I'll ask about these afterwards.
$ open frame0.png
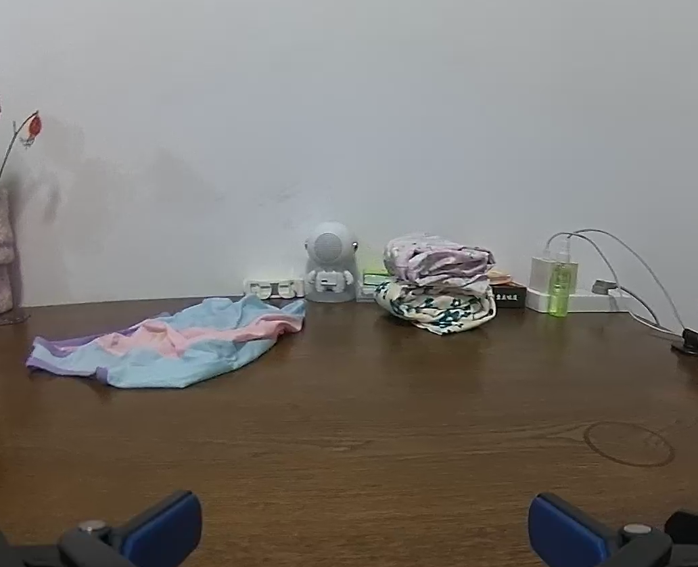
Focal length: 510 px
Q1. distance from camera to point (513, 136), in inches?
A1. Approximately 35.4 inches.

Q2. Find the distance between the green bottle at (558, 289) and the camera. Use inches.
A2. Approximately 31.9 inches.

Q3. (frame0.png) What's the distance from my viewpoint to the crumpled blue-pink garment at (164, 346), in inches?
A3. Approximately 22.3 inches.

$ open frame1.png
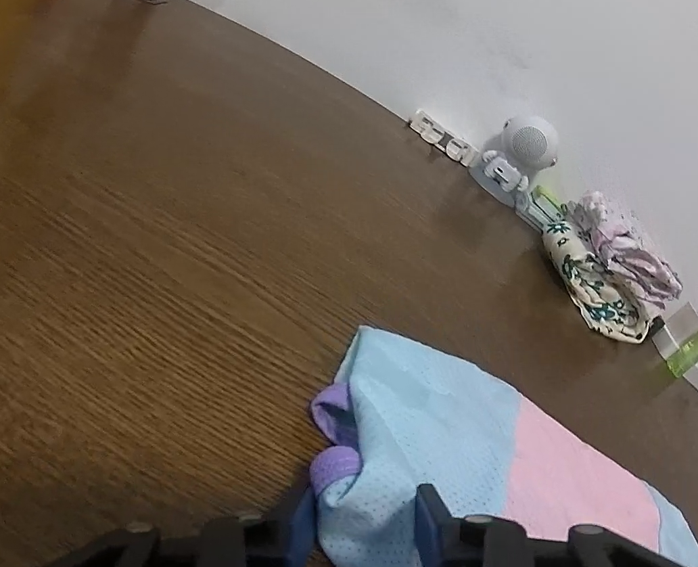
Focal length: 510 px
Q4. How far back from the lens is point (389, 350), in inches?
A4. Approximately 8.8 inches.

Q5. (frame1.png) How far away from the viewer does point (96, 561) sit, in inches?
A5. Approximately 3.0 inches.

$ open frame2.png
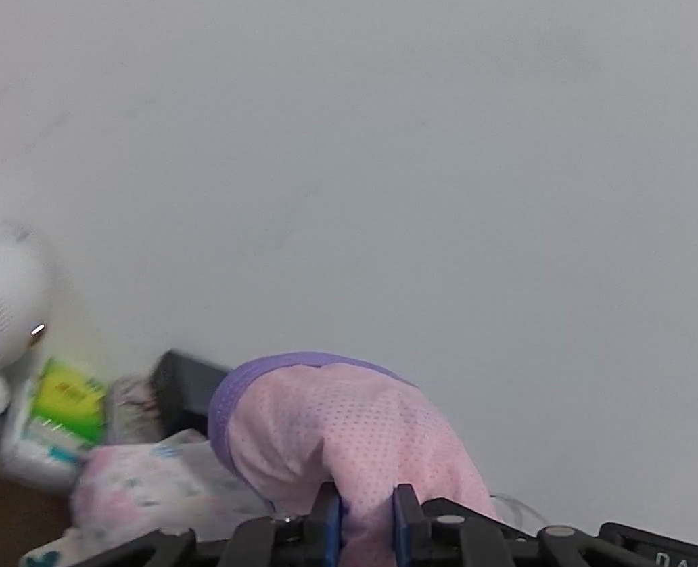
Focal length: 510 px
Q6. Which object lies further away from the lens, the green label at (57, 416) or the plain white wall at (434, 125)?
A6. The plain white wall.

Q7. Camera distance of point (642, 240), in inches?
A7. Approximately 16.7 inches.

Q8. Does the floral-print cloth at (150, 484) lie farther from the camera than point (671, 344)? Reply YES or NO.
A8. NO.

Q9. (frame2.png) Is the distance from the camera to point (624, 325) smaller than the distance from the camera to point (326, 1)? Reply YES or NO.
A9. NO.

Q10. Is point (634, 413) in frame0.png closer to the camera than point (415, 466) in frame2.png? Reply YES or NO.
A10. NO.

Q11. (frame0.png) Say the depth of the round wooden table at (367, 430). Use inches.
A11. Approximately 14.9 inches.

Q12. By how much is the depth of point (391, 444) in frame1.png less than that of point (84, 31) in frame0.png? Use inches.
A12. 25.9 inches.

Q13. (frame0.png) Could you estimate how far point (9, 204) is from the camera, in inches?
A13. Approximately 34.7 inches.

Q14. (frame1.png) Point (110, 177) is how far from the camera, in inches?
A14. Approximately 10.0 inches.

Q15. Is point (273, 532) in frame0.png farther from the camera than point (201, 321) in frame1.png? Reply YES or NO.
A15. YES.

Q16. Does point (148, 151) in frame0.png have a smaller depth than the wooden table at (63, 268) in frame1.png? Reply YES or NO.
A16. NO.

